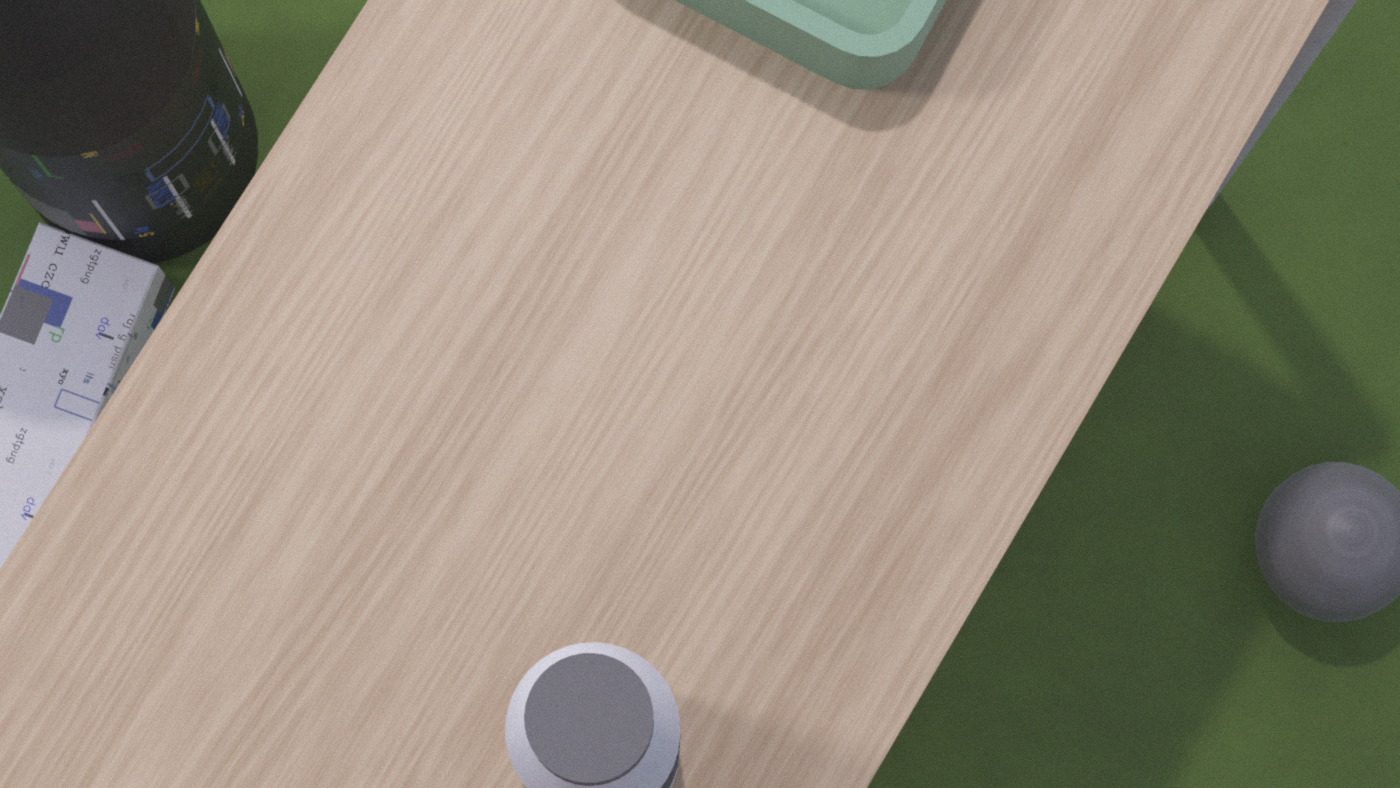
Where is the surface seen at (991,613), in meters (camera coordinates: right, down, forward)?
(0.105, 0.079, 1.123)

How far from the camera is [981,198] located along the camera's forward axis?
0.866 metres

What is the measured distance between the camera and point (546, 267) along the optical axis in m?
0.861

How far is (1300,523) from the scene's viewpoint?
1079 mm

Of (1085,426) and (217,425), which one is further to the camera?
(1085,426)

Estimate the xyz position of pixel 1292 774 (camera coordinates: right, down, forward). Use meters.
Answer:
(0.212, 0.136, 1.114)

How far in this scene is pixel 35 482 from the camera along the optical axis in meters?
1.089

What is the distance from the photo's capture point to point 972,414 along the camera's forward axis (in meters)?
0.855

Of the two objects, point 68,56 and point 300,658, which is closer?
point 300,658

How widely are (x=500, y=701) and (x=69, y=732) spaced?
116 mm

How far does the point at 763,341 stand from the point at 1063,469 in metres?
0.301

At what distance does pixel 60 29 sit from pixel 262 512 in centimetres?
16.3

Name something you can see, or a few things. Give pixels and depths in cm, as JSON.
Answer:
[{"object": "bottle", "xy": [593, 721], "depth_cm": 71.8}]

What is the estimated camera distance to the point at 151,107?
3.232 ft

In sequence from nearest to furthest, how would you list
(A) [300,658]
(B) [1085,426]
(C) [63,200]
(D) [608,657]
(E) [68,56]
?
(D) [608,657]
(A) [300,658]
(E) [68,56]
(C) [63,200]
(B) [1085,426]

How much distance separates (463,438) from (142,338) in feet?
0.989

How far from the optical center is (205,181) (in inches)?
42.80

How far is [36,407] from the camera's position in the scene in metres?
1.094
